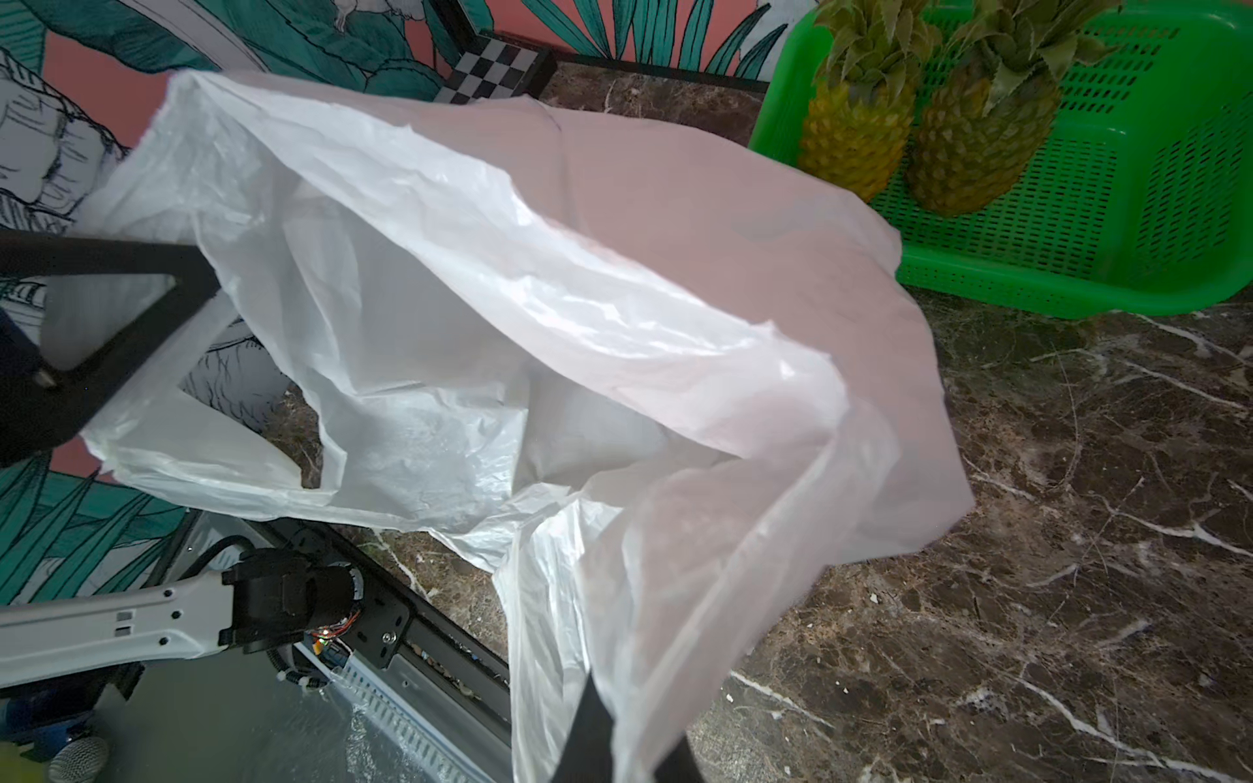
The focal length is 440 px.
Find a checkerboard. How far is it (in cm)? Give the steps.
Location: (493, 72)
Opposite edges: (451, 73), (551, 59)
Size in pixels = √((551 - 451)² + (73 - 59)²) = 101 px
True size ≈ 16.0 cm
Depth = focal length × true size / size in pixels = 440 × 16.0 / 101 = 69.7 cm
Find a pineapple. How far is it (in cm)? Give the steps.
Location: (855, 134)
Opposite edges: (817, 74), (913, 106)
Size in pixels = √((913 - 817)² + (106 - 74)²) = 101 px
True size ≈ 8.6 cm
Depth = focal length × true size / size in pixels = 440 × 8.6 / 101 = 37.5 cm
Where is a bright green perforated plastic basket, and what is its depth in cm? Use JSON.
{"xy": [1120, 226], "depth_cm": 41.0}
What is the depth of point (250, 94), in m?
0.131
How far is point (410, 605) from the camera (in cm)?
51.0
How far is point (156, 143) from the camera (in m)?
0.153
